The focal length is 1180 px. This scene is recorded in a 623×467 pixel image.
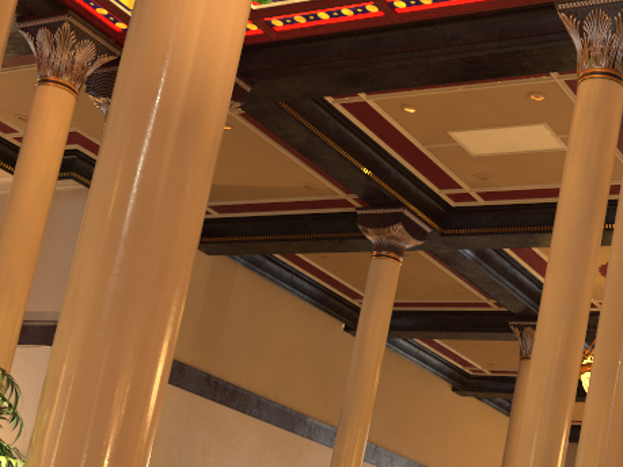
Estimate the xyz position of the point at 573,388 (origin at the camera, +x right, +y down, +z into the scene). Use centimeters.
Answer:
(180, 104, 791)

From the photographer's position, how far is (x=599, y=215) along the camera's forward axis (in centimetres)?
827

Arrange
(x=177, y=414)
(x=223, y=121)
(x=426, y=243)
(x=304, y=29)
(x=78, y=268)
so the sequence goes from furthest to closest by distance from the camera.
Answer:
(x=177, y=414) > (x=426, y=243) > (x=304, y=29) > (x=223, y=121) > (x=78, y=268)

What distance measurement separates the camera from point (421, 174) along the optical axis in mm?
13258

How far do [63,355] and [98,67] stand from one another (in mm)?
7942

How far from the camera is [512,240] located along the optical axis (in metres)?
13.7

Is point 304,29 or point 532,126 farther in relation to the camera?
point 532,126

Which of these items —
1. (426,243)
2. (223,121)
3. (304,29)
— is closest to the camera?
(223,121)

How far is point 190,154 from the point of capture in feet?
12.1

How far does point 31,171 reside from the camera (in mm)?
10542

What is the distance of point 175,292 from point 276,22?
7.39 m

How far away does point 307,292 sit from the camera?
1799 cm

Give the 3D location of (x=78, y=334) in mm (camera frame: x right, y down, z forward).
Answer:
(-665, 296, 3484)

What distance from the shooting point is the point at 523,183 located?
1291 cm

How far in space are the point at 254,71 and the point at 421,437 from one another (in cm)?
1150

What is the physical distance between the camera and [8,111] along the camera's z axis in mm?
14076

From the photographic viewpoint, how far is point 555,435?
7752mm

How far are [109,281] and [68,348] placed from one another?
22 cm

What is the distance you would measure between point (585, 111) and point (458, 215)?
549cm

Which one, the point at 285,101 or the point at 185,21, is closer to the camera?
the point at 185,21

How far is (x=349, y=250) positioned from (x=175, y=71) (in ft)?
38.1

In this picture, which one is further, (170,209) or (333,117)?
(333,117)

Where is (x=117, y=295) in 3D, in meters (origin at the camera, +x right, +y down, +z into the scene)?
(-0.55, 0.18, 3.50)
